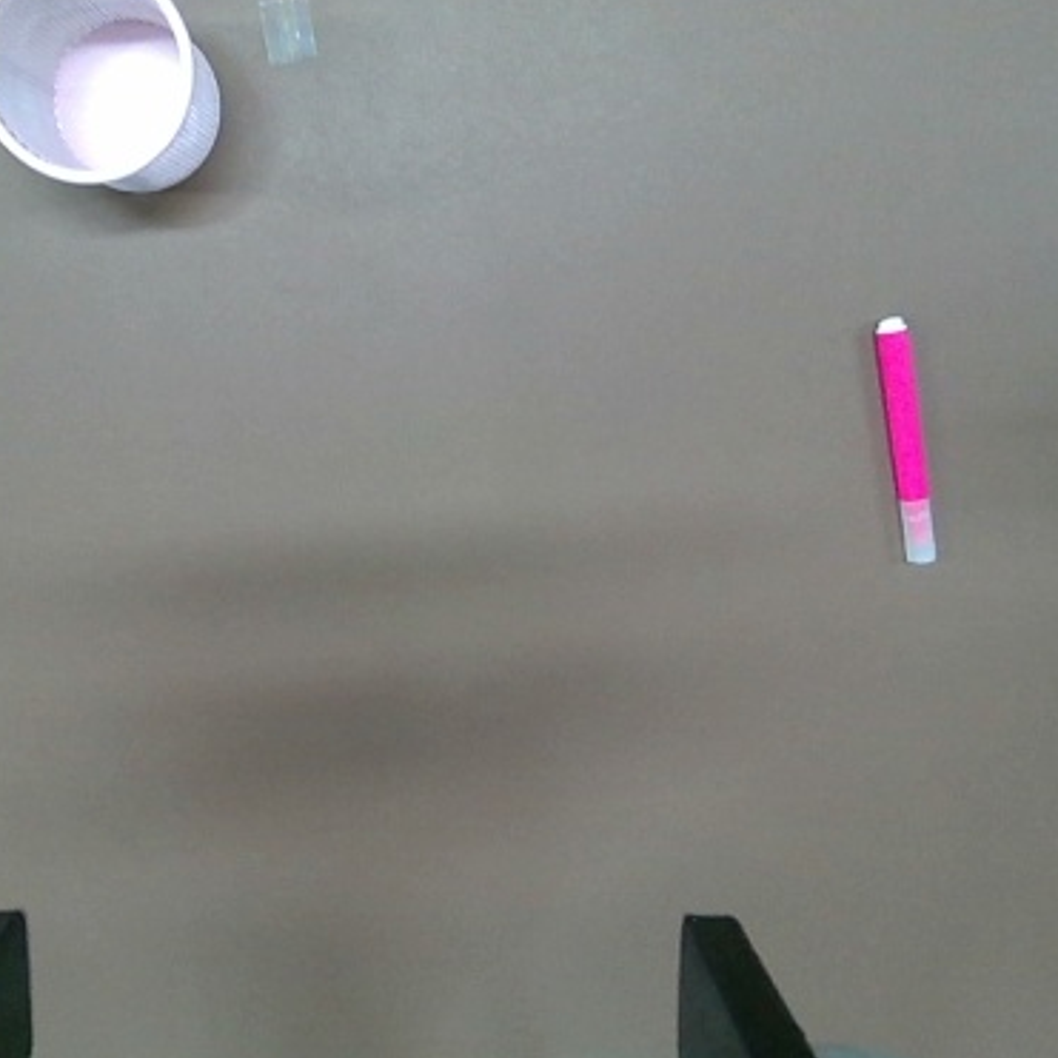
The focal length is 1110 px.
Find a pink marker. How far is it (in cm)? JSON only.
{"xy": [891, 337], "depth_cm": 56.4}
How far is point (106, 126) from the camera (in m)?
0.537
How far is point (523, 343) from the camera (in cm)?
56.8
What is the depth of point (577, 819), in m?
0.626
